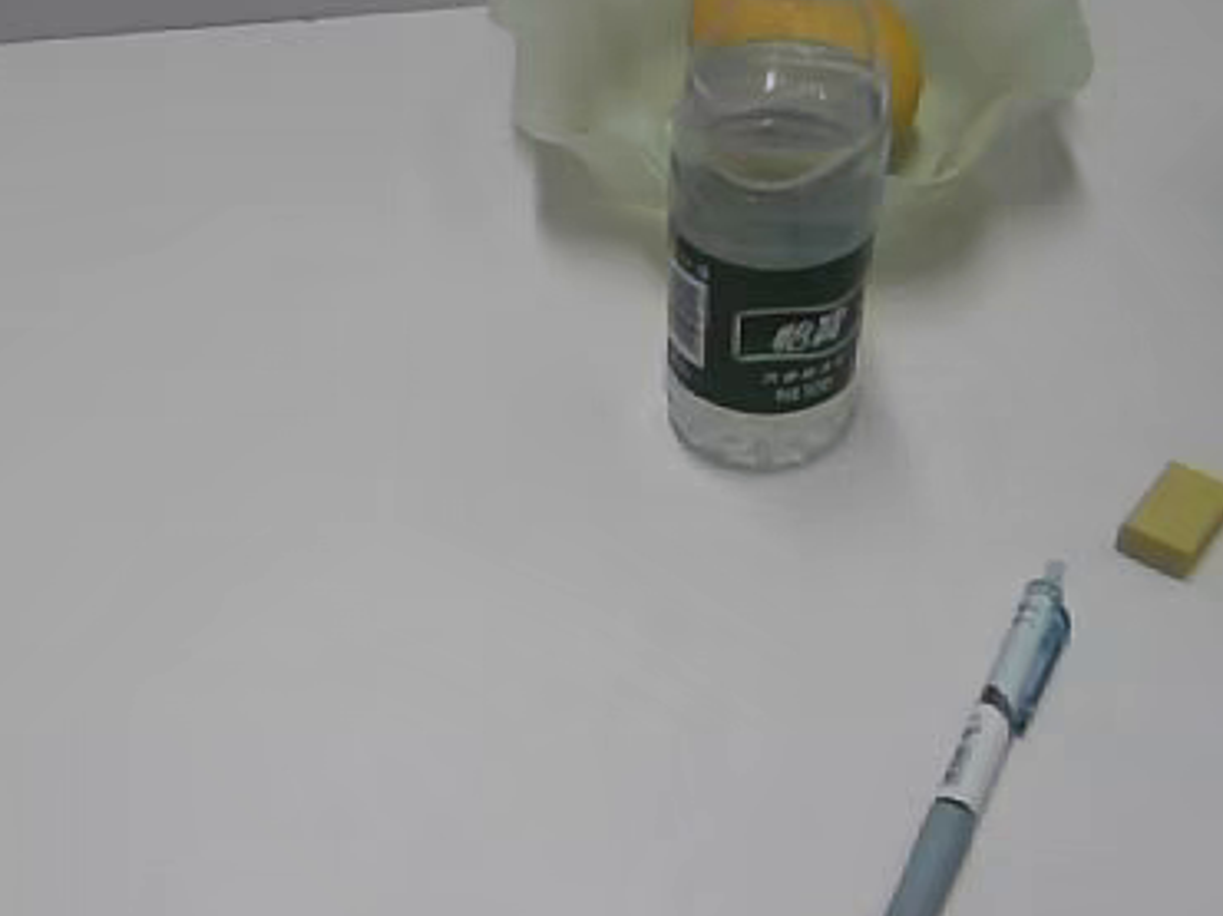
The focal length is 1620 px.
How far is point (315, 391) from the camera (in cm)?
53.3
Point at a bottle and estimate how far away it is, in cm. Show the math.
Location: (781, 117)
Opposite edges: (671, 175), (880, 180)
Size in pixels = √((880 − 671)² + (180 − 175)²) = 209 px
Actual size ≈ 5.6 cm
Depth = focal length × actual size ÷ size in pixels = 1620 × 5.6 ÷ 209 = 43.4 cm
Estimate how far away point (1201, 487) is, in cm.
47.5
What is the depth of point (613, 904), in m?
0.401
